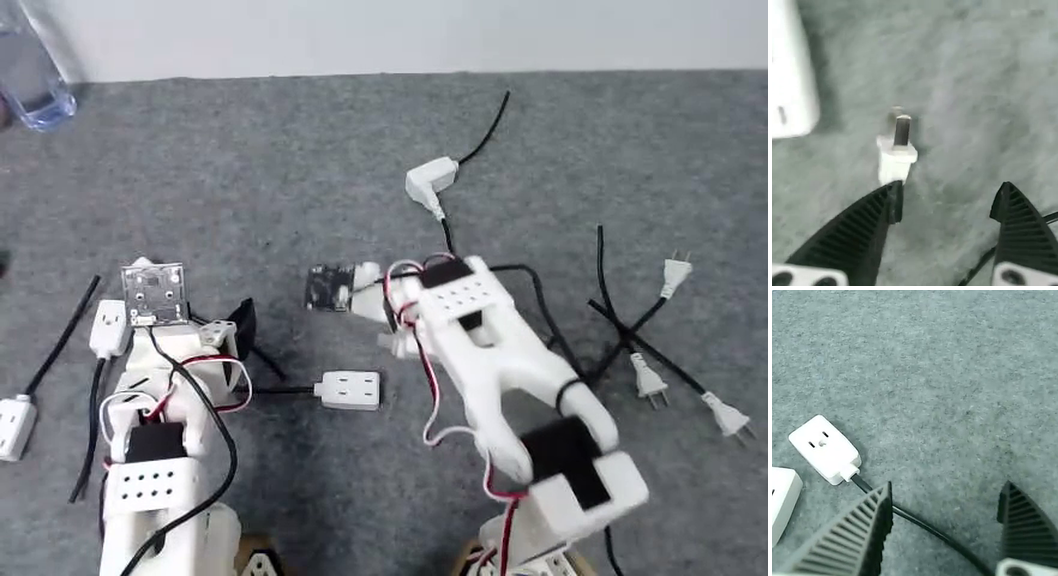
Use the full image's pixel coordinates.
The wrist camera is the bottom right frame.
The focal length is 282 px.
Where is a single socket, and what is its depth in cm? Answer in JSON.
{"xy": [824, 448], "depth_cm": 20.0}
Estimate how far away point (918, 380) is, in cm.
26.1
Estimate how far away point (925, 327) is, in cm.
30.2
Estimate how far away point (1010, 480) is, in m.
0.207
